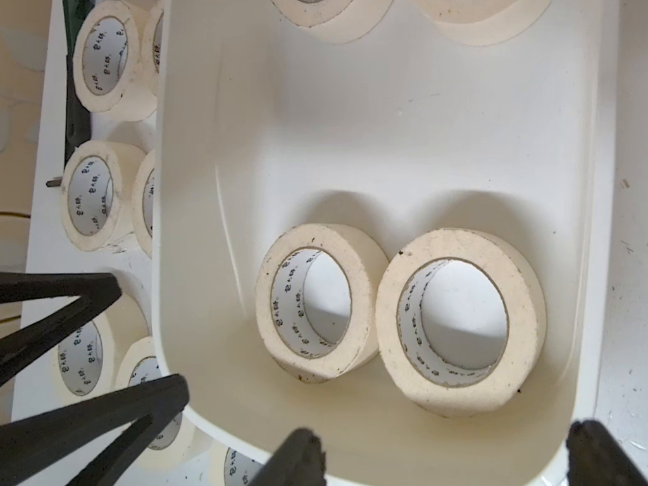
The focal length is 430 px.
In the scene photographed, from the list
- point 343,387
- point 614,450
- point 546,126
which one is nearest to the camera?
point 614,450

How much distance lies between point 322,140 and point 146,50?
0.218 m

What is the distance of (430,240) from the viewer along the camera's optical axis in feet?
0.937

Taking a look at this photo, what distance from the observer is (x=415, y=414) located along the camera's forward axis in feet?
0.995

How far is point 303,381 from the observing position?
368mm

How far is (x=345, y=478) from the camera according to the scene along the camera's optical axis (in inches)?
10.69

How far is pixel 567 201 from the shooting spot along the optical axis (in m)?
0.258

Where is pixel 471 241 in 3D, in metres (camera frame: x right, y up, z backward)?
(0.098, 0.001, -0.268)

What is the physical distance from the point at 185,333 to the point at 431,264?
0.219m

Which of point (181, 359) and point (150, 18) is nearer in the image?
point (181, 359)

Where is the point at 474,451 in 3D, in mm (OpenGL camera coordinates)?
(96, -122, -261)

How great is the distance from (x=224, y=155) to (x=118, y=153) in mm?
164

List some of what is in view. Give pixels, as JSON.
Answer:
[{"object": "box", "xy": [588, 170]}]

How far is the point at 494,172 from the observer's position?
29.0cm

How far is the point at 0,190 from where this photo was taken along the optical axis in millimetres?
730

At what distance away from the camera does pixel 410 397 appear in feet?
0.969

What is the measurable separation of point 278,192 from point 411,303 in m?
0.167

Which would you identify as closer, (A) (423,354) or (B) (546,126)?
(B) (546,126)
